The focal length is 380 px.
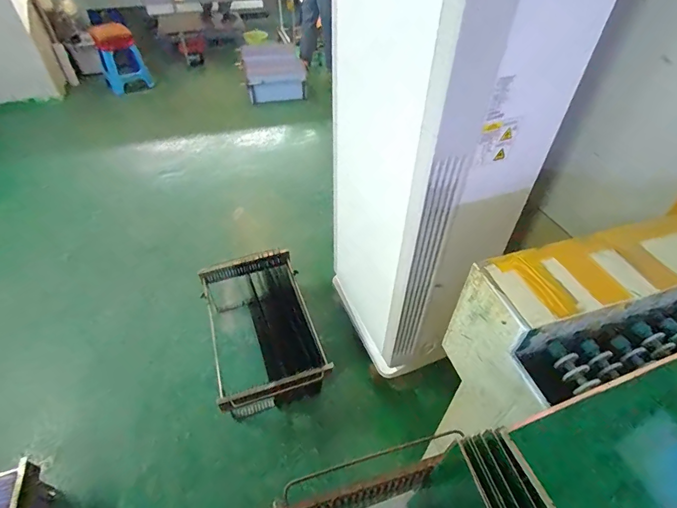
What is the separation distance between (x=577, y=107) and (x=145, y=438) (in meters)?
1.928

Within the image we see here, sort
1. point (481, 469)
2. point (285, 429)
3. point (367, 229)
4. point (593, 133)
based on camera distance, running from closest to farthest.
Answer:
1. point (481, 469)
2. point (593, 133)
3. point (285, 429)
4. point (367, 229)

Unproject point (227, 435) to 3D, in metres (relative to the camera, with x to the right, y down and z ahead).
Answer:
(-0.458, 0.748, 1.557)

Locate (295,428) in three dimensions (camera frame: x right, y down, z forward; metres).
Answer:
(-0.181, 0.727, 1.578)

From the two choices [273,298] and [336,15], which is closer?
[336,15]

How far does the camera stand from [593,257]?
664 millimetres

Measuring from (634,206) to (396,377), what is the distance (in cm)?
104.2

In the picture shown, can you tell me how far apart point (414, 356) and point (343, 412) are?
0.384 m

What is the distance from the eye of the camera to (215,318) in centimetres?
180.5

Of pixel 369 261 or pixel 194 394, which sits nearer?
pixel 194 394

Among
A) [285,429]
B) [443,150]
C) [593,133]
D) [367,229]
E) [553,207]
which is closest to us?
[443,150]

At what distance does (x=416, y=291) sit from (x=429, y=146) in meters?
0.504

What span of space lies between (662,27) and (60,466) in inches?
90.85

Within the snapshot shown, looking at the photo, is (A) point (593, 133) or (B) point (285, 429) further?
(B) point (285, 429)

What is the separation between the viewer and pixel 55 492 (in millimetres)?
1379

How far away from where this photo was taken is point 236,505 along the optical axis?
4.553 ft

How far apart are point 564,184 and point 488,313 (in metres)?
0.721

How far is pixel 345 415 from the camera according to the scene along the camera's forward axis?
5.200 feet

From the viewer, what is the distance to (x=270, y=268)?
6.198ft

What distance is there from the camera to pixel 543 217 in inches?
48.38

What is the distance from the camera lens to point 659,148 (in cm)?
92.0

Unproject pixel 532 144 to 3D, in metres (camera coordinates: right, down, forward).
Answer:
(0.474, -0.268, 0.923)

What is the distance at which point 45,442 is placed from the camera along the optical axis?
153.4 centimetres
